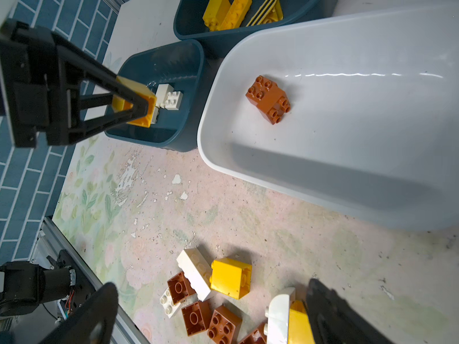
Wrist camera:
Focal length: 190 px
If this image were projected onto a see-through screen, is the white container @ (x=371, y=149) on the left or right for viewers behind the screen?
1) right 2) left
2)
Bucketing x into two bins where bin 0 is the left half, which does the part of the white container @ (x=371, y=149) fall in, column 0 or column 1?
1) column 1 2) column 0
1)
